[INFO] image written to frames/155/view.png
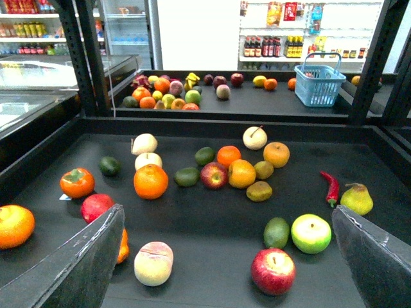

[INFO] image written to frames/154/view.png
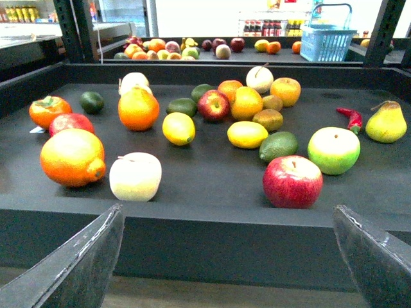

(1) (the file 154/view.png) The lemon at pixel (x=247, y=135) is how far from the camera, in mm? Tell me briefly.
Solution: 523 mm, roughly.
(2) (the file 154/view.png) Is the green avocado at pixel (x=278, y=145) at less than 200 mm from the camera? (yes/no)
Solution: no
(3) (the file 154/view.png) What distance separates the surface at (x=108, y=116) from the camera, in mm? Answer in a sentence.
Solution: I'd say 690 mm.
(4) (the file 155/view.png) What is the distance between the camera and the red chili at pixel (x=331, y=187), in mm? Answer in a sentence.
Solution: The red chili at pixel (x=331, y=187) sits about 757 mm away.
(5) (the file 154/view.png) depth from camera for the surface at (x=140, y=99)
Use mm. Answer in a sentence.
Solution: The depth is 582 mm.
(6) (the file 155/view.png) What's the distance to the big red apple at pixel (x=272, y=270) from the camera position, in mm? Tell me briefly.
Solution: Maybe 477 mm.
